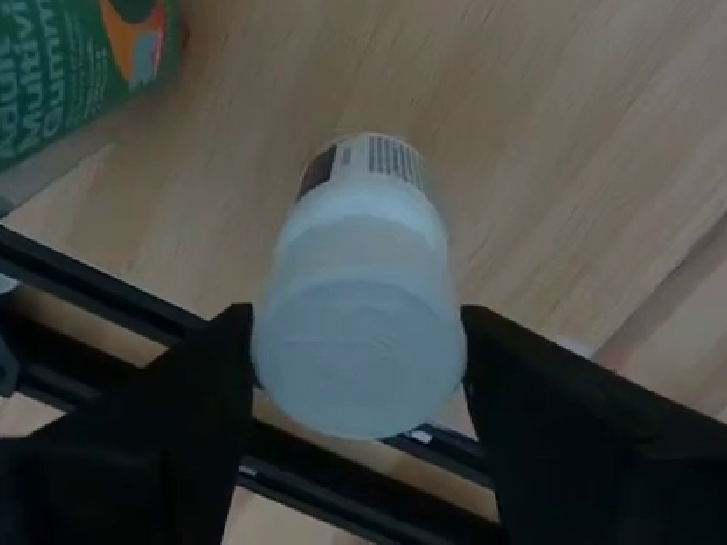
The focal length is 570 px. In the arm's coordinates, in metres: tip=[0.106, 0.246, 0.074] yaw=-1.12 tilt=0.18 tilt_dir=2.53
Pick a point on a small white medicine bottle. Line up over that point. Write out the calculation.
Small white medicine bottle: at (355, 310)
Going straight down, the gripper lands at: (369, 334)
Offset right in the image ≈ -0.001 m
Offset up in the image ≈ 0.016 m
Image right, in the arm's axes = (cos(yaw), sin(yaw)) = (cos(-1.12), sin(-1.12)) = (0.436, -0.900)
Image up, in the arm's axes = (-sin(yaw), cos(yaw)) = (0.900, 0.436)
Move = offset right × image right + offset up × image up = -0.001 × (0.436, -0.900) + 0.016 × (0.900, 0.436) = (0.014, 0.008) m
New position = tip + move = (0.106, 0.246) + (0.014, 0.008) = (0.120, 0.254) m
Length of the move = √(0.014² + 0.008²) = 0.016 m
Lined up before moving (within 0.02 m)? 0.016 < 0.02, so yes
